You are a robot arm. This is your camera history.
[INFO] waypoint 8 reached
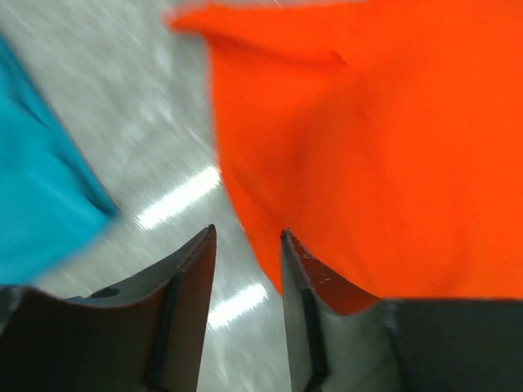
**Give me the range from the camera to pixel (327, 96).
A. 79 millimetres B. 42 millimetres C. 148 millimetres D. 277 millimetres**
D

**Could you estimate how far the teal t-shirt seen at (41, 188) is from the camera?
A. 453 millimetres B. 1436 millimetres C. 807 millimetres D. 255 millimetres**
D

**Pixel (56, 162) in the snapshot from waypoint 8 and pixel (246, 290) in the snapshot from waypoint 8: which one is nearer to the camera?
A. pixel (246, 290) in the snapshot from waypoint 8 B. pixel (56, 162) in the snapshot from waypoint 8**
B

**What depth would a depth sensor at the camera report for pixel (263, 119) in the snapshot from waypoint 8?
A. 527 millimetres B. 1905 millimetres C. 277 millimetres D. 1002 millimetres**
C

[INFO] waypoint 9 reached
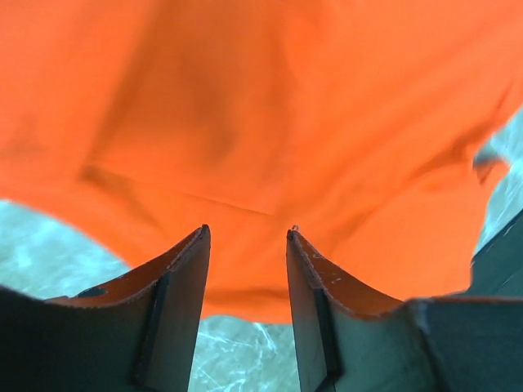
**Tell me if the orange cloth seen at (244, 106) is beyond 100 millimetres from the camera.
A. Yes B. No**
A

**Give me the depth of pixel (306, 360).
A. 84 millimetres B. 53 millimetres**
A

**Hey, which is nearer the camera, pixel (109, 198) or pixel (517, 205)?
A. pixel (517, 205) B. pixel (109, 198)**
B

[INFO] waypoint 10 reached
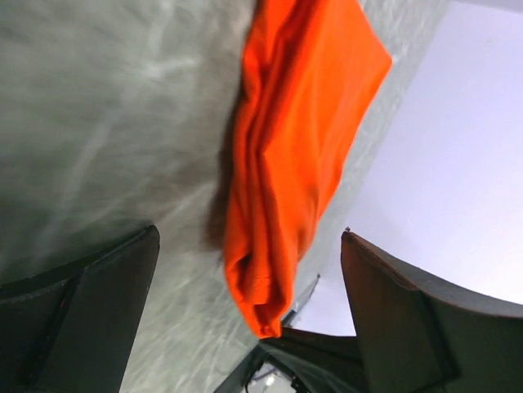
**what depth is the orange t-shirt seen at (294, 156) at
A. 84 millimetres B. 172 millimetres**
B

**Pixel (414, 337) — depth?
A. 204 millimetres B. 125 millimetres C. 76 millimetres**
C

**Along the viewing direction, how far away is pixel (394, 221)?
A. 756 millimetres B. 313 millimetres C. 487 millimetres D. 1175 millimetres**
A

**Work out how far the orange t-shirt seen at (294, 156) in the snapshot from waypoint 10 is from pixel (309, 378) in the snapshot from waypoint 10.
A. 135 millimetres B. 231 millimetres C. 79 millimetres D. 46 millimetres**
A

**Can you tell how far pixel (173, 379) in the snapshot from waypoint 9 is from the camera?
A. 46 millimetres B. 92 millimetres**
B

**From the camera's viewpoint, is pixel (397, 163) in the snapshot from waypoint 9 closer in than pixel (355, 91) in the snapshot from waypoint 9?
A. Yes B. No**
B

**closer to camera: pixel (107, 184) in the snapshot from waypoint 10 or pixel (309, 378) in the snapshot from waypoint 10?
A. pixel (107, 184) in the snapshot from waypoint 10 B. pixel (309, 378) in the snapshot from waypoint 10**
A

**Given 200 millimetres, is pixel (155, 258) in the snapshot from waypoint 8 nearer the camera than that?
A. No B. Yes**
A

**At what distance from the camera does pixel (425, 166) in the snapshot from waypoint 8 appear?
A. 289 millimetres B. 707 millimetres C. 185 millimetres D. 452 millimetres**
A

